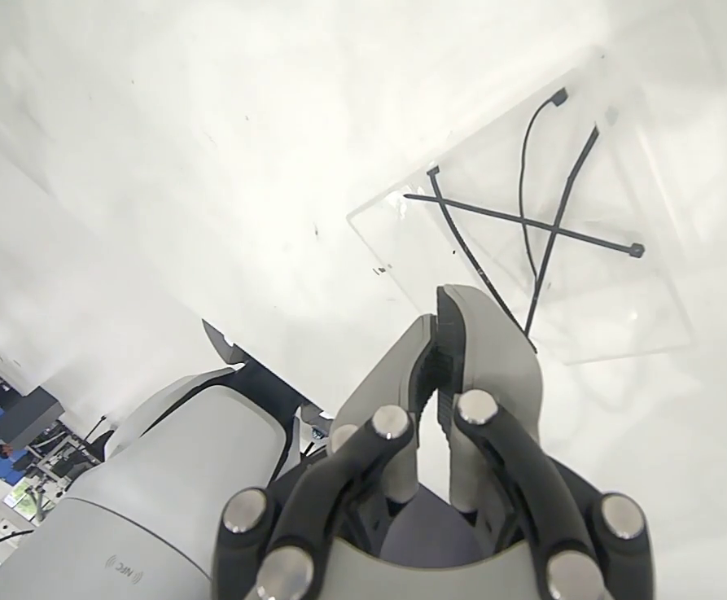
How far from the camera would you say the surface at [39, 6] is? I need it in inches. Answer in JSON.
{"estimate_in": 9.0}
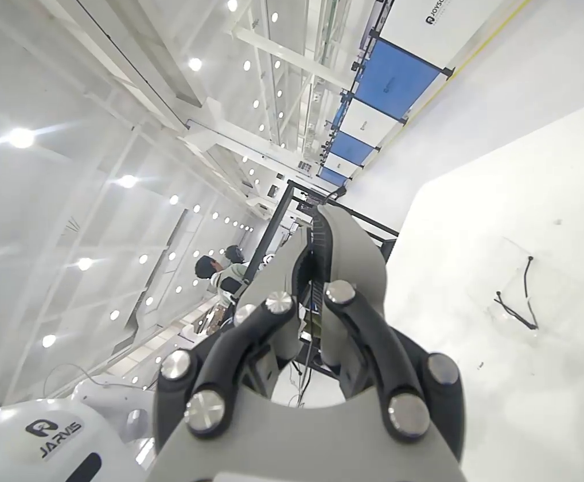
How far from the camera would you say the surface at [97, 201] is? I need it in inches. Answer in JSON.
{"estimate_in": 140.3}
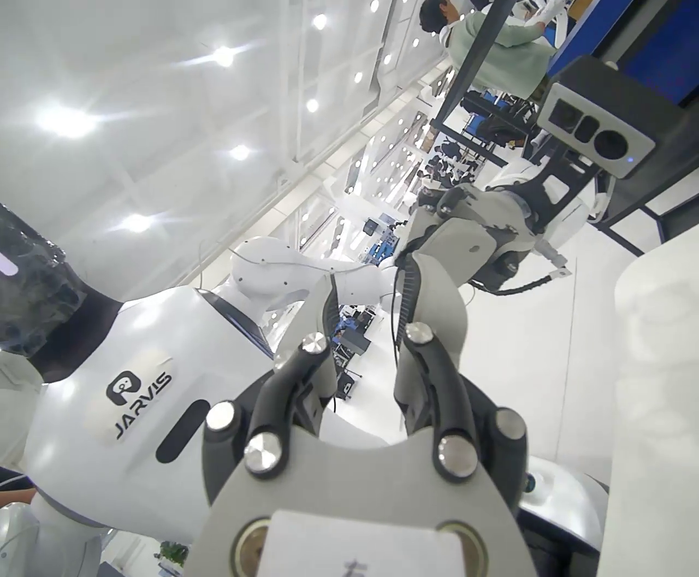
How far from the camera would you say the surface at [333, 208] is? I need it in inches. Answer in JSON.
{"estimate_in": 236.4}
